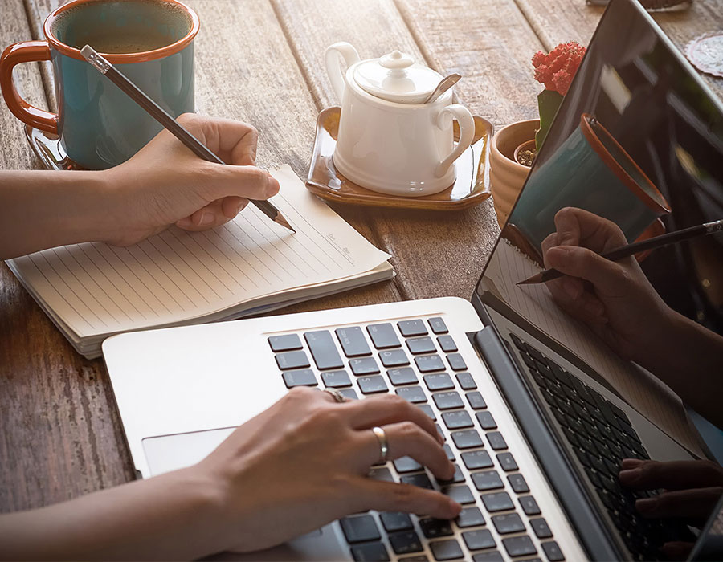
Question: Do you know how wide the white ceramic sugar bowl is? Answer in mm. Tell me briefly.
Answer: Around 110 mm, I'd say.

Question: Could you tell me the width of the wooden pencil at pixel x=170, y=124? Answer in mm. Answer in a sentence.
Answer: I'd estimate 7 mm.

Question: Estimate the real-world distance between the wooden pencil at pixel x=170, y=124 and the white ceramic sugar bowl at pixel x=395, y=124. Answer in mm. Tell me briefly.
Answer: Roughly 135 mm.

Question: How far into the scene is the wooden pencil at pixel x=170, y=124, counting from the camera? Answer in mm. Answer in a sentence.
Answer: The depth is 717 mm.

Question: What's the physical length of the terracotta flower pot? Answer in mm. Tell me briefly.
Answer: around 63 mm

